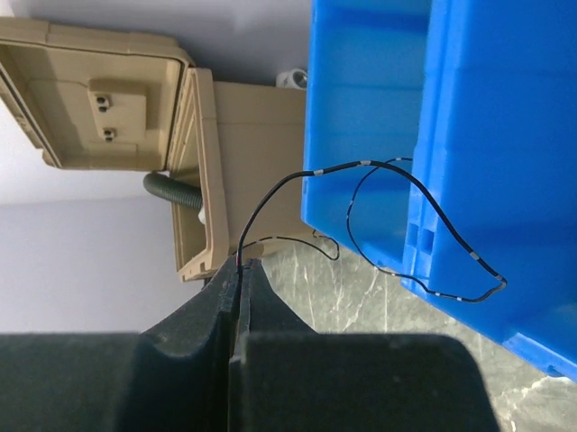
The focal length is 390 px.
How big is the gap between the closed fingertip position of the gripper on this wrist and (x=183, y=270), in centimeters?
62.6

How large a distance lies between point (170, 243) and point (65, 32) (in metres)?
0.743

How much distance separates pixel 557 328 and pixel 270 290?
20.1cm

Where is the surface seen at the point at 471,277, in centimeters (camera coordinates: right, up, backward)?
(9.5, -3.2, -21.3)

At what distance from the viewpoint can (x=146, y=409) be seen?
0.116 ft

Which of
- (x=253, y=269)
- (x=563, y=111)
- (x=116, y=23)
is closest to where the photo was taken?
(x=253, y=269)

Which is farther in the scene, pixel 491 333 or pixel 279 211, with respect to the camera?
pixel 279 211

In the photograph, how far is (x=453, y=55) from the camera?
0.595 ft

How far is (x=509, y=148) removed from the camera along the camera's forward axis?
200 mm

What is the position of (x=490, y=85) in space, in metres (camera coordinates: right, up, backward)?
(0.093, 0.060, -0.187)

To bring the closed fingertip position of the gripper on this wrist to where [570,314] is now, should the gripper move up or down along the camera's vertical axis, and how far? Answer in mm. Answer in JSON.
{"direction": "down", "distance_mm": 39}

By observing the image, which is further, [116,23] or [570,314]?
[116,23]

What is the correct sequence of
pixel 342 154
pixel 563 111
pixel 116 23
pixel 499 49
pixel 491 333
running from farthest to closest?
1. pixel 116 23
2. pixel 342 154
3. pixel 491 333
4. pixel 563 111
5. pixel 499 49

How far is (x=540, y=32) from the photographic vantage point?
18.9 cm

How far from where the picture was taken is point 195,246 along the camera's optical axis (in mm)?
840

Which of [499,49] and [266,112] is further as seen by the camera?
[266,112]

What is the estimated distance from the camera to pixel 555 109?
0.204 meters

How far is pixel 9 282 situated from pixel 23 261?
2.36 inches

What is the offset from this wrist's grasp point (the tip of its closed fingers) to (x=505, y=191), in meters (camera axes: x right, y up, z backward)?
(0.126, 0.031, -0.058)

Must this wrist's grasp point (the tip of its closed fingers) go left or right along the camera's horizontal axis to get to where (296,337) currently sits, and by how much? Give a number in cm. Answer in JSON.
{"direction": "right", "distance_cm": 1.8}

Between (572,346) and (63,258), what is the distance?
1.081 meters

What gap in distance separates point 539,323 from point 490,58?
0.151 m

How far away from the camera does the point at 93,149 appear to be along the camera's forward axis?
773 mm

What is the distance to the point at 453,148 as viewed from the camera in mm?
190

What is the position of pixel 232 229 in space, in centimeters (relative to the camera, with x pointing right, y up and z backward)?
(-6.5, -1.6, -44.2)

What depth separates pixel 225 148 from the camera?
0.462 meters

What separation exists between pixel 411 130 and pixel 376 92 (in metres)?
0.048
